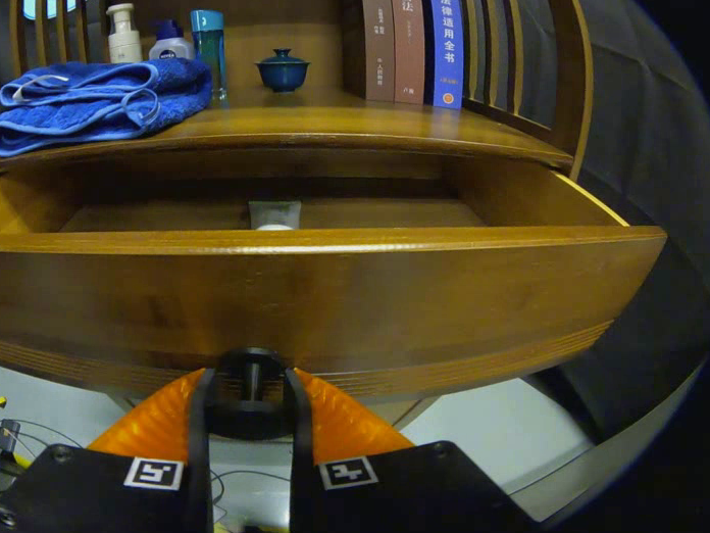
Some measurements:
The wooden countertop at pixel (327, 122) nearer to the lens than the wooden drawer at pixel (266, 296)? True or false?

false

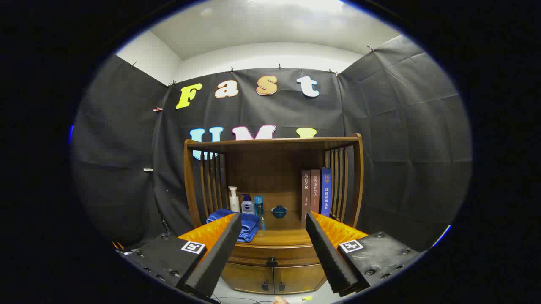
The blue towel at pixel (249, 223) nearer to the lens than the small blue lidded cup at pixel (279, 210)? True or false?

true

